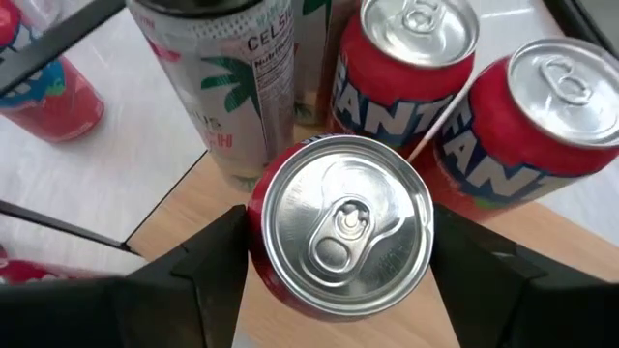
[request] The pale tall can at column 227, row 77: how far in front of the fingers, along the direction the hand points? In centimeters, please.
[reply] 2.3 cm.
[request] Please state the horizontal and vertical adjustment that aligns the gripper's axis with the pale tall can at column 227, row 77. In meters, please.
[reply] Left 0.040 m, up 0.048 m.
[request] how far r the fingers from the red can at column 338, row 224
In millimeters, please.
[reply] 9 mm.
